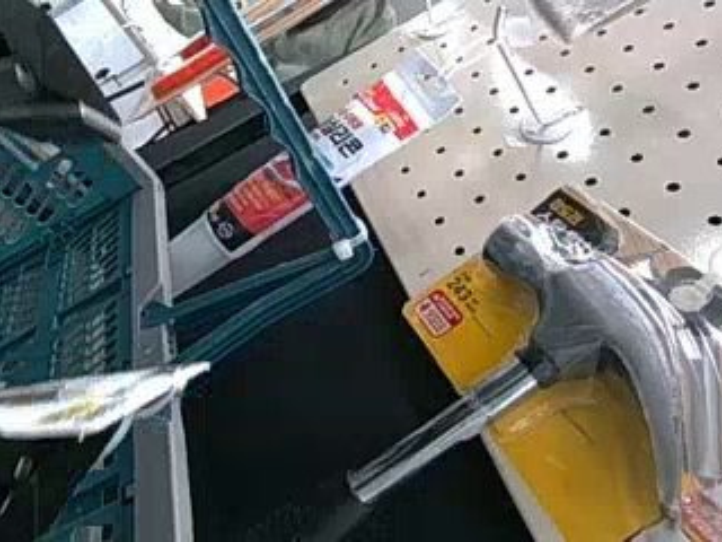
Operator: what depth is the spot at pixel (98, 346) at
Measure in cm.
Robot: Roughly 25.3 cm.
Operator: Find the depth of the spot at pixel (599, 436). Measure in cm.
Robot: Roughly 15.7 cm.
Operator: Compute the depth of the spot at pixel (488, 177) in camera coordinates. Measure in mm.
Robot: Maybe 326 mm.
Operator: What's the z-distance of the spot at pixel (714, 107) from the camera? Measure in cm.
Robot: Close to 29.5 cm.
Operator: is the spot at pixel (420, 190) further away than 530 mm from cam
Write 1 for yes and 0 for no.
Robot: 0
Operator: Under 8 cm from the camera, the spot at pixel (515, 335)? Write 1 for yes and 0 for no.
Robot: 0
